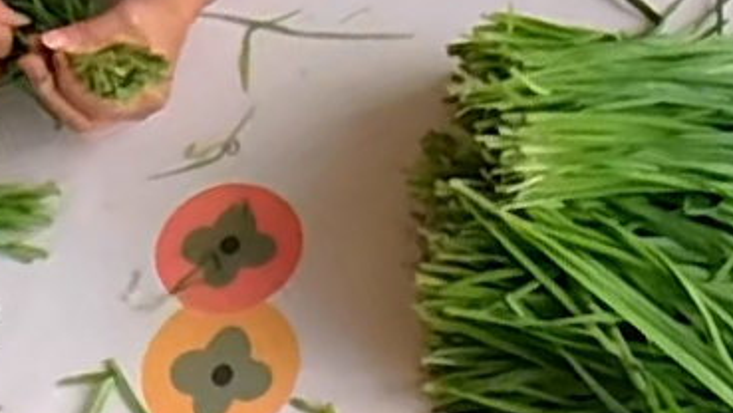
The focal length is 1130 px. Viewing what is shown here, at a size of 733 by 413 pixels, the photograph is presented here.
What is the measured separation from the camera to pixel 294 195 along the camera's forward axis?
78.0 cm

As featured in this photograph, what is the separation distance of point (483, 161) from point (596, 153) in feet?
0.21

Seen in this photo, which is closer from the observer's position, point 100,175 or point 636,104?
point 636,104

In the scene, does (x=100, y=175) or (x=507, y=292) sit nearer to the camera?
(x=507, y=292)

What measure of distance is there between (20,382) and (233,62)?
0.953 feet

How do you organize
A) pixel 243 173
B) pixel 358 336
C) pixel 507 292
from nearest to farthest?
pixel 507 292, pixel 358 336, pixel 243 173

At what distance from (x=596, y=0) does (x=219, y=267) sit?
35.6 centimetres

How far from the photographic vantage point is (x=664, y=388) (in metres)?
0.62

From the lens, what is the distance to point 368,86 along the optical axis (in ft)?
2.72

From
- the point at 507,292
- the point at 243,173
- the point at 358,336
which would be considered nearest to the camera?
the point at 507,292

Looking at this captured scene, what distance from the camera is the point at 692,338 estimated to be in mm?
625

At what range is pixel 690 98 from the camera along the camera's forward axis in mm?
662

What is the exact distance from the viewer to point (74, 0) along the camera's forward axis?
0.85 metres

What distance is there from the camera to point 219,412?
683 mm

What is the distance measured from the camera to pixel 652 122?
65.0 centimetres

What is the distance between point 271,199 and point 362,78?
121 millimetres

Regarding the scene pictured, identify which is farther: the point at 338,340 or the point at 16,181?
the point at 16,181

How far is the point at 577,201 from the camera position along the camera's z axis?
2.109 ft

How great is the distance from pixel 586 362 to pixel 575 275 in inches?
2.00

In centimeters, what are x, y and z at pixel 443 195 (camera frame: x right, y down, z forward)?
(4.4, -0.6, 64.5)

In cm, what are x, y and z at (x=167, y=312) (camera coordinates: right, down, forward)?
(-12.7, 6.9, 73.3)

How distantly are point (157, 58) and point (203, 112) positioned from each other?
0.09 meters

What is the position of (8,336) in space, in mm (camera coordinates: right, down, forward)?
(-227, 83, 728)
